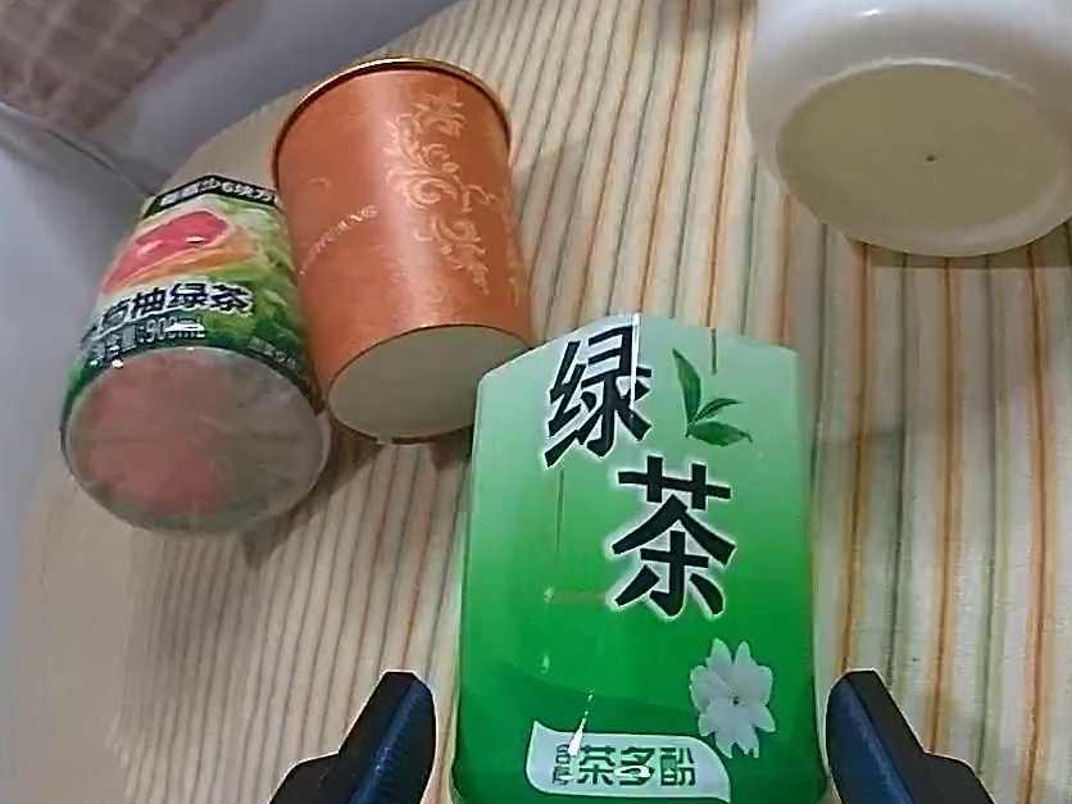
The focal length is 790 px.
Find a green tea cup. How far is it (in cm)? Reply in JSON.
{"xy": [634, 691], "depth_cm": 9.9}
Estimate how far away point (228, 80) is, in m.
0.403
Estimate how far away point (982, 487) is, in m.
0.137
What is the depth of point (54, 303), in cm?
45.3
